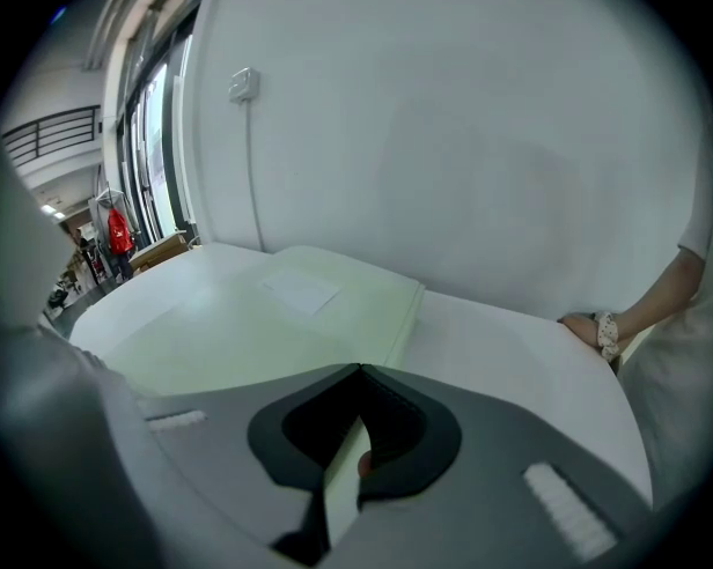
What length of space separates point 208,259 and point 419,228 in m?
0.624

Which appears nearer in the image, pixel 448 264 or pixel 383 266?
pixel 448 264

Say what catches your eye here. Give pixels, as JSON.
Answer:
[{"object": "folder", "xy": [278, 323]}]

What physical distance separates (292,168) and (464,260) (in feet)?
1.585

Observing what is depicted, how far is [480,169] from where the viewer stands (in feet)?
0.864

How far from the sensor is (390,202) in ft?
1.177

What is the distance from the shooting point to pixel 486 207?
0.972ft

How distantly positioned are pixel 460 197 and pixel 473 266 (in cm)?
16.5

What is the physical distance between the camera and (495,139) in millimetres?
221

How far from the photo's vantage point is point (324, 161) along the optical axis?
35.2 cm

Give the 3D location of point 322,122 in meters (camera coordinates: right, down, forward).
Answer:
(-0.080, -0.366, 0.303)

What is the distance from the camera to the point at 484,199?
0.290 meters

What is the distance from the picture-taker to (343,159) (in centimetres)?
33.8

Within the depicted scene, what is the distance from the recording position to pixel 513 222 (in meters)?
0.288

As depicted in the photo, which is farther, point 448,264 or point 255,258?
point 255,258

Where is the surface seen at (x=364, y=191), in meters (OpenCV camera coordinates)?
(0.016, -0.209, 0.363)

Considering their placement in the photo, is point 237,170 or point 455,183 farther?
point 237,170

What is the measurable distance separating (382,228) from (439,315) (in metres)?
0.234
